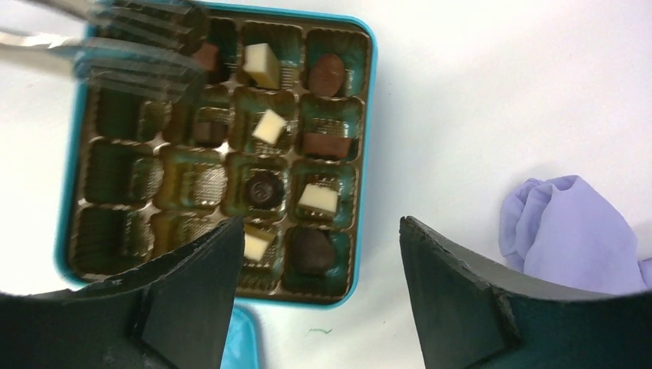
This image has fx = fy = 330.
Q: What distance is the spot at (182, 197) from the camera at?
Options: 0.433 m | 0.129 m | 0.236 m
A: 0.236 m
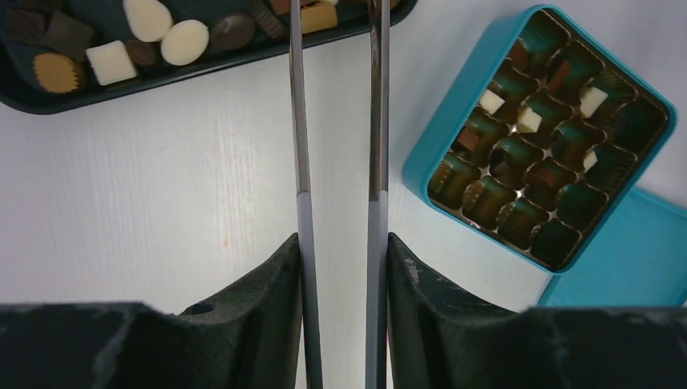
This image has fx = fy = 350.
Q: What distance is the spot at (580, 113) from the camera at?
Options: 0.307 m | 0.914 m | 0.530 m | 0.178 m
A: 0.307 m
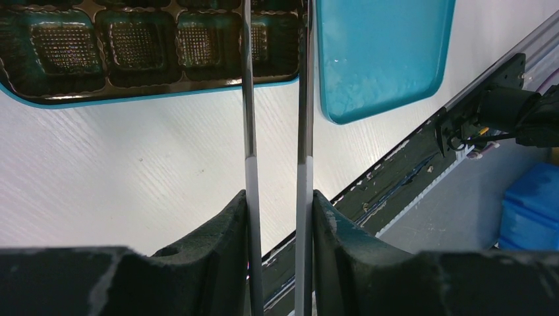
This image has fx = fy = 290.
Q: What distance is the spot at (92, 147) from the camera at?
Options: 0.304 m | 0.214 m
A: 0.214 m
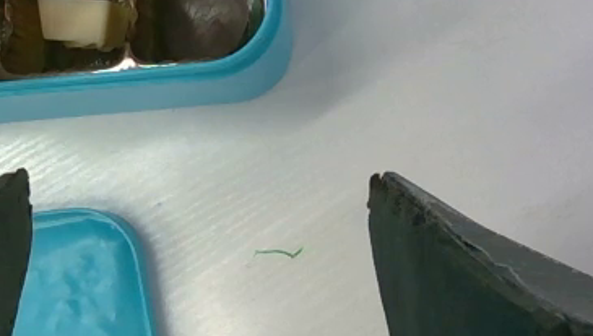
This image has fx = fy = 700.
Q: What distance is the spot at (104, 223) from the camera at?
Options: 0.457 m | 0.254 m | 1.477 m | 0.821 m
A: 0.254 m
